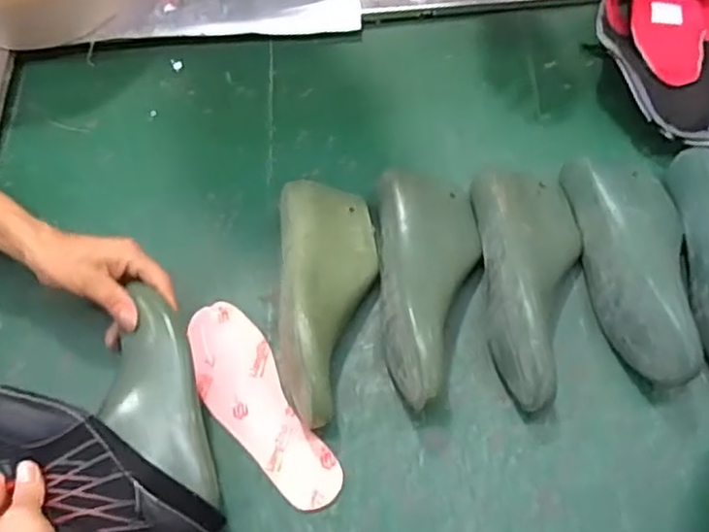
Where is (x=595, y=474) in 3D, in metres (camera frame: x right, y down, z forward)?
(0.207, 0.179, 0.574)

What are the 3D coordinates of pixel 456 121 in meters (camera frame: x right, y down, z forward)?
(0.116, -0.164, 0.760)

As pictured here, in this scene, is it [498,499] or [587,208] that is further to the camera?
[587,208]

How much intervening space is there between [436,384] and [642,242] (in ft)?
0.755

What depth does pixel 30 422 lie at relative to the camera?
0.515 metres

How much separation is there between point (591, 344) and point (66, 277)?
481 mm

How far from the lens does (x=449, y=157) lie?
746 mm

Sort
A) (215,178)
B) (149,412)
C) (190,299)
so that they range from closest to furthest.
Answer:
1. (149,412)
2. (190,299)
3. (215,178)

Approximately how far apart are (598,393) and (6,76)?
74.8 cm

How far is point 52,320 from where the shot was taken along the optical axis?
0.673 metres

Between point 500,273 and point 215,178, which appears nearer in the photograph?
point 500,273

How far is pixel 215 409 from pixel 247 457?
56 millimetres

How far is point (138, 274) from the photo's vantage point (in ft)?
1.976

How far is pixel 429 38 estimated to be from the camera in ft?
2.620

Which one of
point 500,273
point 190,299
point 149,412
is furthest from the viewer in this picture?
point 190,299

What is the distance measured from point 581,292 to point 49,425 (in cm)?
48.8

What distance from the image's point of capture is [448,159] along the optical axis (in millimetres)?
745

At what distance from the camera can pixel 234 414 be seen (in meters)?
0.617

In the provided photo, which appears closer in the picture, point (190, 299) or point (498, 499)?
point (498, 499)

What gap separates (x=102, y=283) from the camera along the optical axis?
1.940 feet

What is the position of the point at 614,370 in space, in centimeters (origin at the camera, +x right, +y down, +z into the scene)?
(24.0, 9.6, 61.5)

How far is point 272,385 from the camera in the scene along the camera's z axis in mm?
630

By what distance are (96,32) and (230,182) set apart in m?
0.269
